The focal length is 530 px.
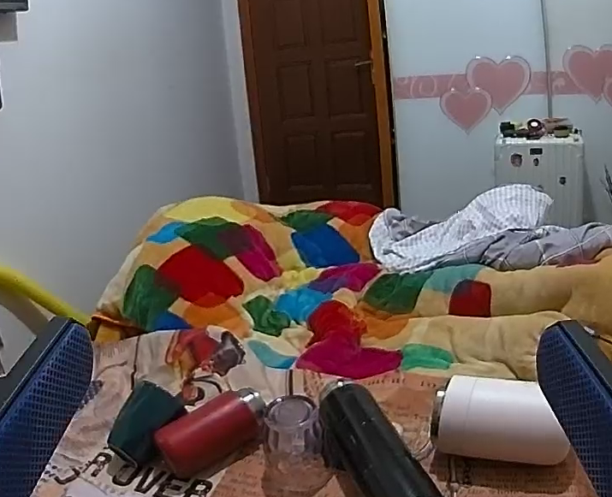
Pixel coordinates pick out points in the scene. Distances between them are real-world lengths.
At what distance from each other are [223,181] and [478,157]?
1.496 metres

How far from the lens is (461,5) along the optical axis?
2037 mm

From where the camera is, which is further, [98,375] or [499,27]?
[499,27]

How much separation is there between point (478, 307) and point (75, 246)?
150.9 cm

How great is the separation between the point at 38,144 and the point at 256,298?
1105 mm

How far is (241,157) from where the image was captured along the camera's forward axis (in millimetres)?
3273

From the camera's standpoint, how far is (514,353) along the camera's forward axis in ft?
2.563

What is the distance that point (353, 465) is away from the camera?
1.552ft

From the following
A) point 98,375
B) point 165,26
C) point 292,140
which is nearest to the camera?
point 98,375

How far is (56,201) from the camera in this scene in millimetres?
1750

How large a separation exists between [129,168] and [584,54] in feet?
6.681

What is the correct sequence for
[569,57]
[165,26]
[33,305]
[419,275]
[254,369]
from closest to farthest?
[254,369], [419,275], [33,305], [569,57], [165,26]

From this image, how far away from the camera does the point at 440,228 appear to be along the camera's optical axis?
1277 mm

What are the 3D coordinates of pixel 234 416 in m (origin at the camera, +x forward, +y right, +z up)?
(0.558, -0.077, -0.185)

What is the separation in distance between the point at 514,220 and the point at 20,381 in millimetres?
1124

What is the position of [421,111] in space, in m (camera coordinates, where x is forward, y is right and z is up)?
(2.262, 0.517, 0.602)

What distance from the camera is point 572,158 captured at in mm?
1790

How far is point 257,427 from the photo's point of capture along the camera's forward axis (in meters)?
0.564

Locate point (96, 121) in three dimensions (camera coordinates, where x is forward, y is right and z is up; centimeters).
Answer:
(195.0, -84.0, 48.7)

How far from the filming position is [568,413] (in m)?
0.110

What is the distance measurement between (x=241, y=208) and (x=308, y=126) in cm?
184.8

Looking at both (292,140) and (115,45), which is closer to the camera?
(115,45)

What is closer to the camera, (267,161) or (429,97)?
(429,97)
